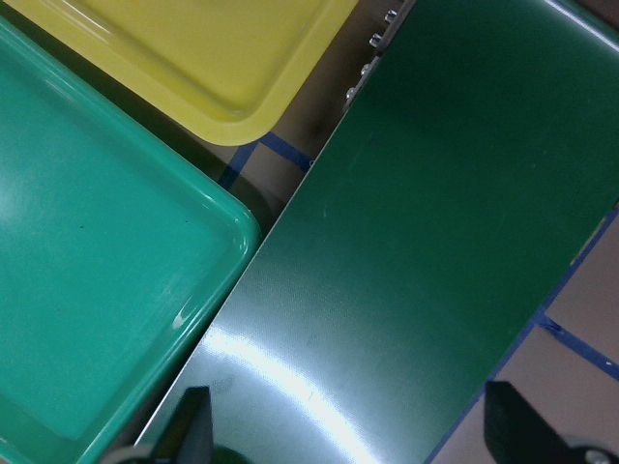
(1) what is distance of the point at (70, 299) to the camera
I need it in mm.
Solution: 325 mm
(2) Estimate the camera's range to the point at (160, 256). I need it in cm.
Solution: 32.0 cm
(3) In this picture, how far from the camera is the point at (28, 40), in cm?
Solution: 27.9 cm
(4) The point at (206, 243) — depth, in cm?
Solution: 31.9 cm
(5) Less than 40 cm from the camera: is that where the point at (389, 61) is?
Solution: yes
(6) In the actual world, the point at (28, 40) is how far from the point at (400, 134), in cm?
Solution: 23.7 cm
